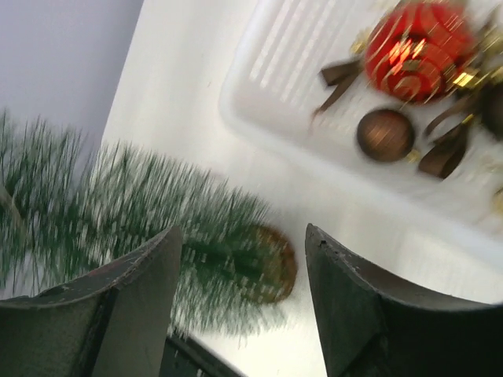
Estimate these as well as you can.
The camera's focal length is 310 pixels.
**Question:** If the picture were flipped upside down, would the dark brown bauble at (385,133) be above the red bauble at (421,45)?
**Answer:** yes

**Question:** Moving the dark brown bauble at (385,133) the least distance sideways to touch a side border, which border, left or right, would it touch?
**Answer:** right

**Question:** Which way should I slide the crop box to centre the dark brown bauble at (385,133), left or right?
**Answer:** right

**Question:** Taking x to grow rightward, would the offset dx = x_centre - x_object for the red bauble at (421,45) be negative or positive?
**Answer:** negative

